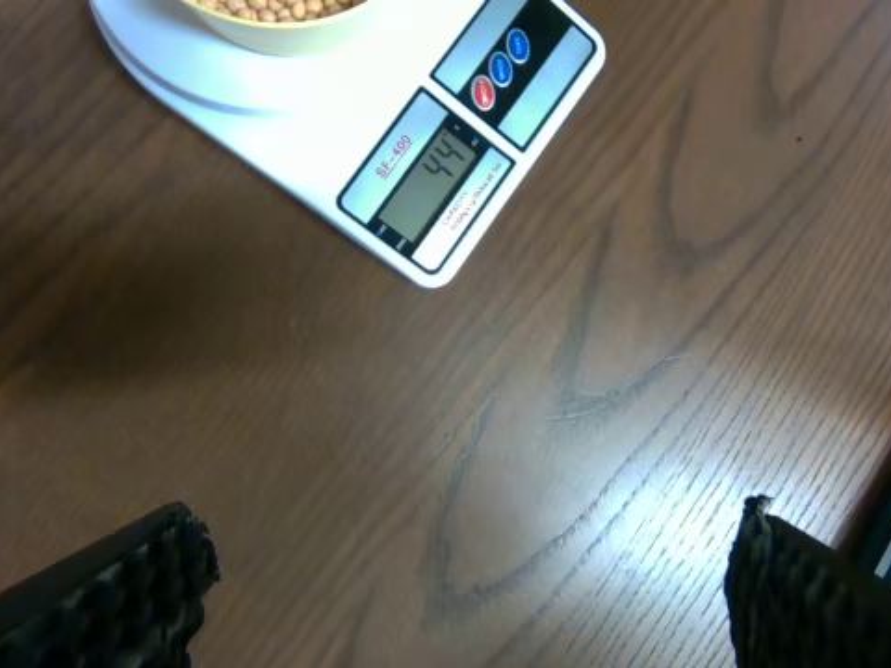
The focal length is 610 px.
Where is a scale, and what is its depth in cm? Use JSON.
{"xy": [400, 127], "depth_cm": 27.1}
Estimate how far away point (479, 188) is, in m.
0.281
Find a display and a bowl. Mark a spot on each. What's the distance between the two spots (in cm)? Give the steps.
Display: pixel (444, 160), depth ≈ 27.7 cm
Bowl: pixel (305, 38), depth ≈ 22.2 cm
Difference in the image plane ≈ 5.7 cm
Depth difference = 27.7 - 22.2 = 5.5 cm
Distance = √(difference in the image plane² + depth difference²) = √(5.7² + 5.5²) = 7.9 cm
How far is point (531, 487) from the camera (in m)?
0.293
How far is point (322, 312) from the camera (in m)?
0.284
